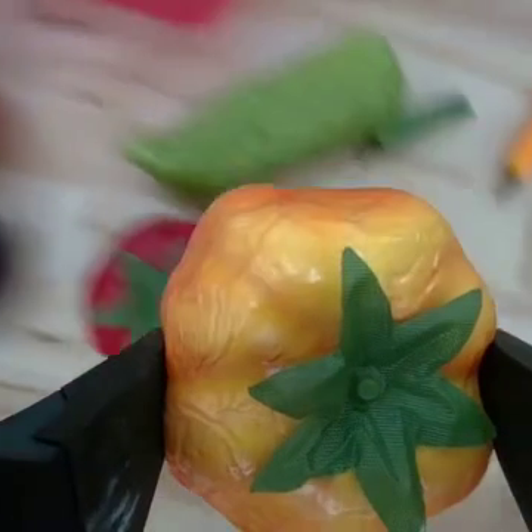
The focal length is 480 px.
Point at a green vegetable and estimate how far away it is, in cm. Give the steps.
Pixel: (314, 110)
Opposite edges: (159, 180), (399, 68)
Span in the image = sqrt((399 - 159)^2 + (180 - 68)^2) = 265 px
Physical span ≈ 11.7 cm
Depth = focal length * physical span / span in the image = 480 * 11.7 / 265 = 21.2 cm
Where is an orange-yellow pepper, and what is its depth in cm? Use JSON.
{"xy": [251, 311], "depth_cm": 8.4}
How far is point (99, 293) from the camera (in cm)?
17.5
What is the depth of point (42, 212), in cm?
23.5
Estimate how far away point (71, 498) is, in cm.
6.1
